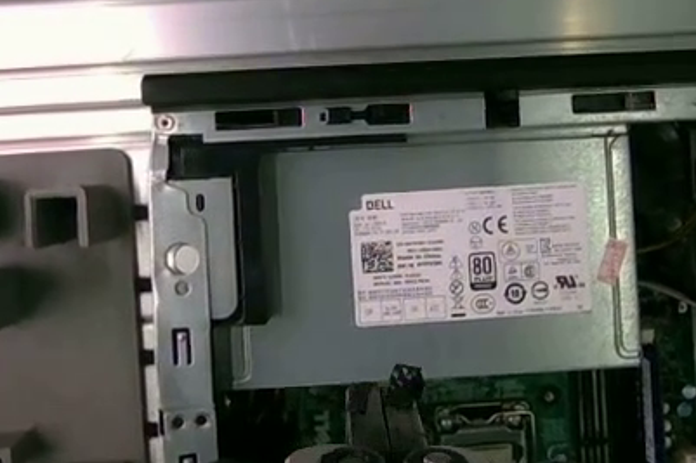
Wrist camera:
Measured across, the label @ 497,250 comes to 42 millimetres.
